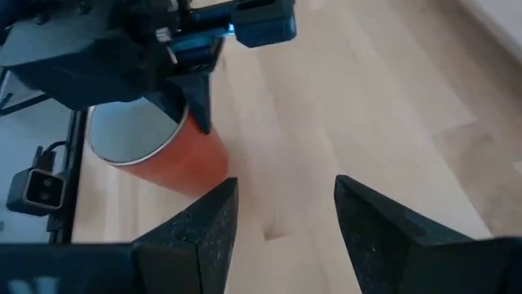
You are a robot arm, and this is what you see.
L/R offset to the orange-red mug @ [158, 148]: 8.7 cm to the left
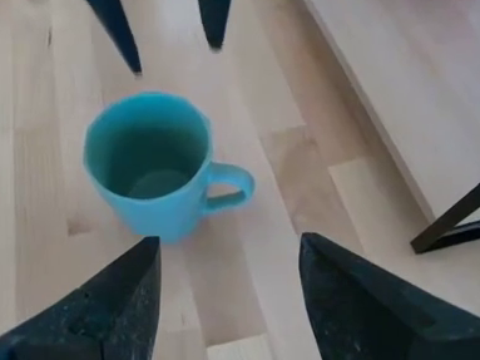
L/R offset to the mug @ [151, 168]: 4.9 cm to the left
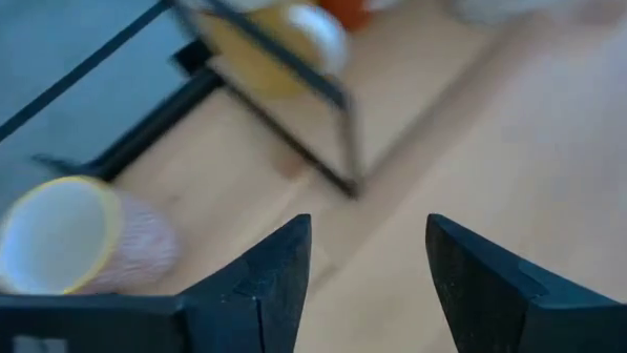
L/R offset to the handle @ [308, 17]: 2.9 cm to the left
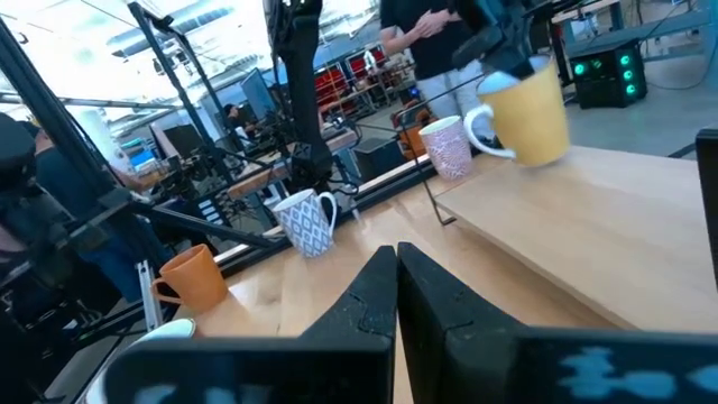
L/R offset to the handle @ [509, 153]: 18.7 cm to the right
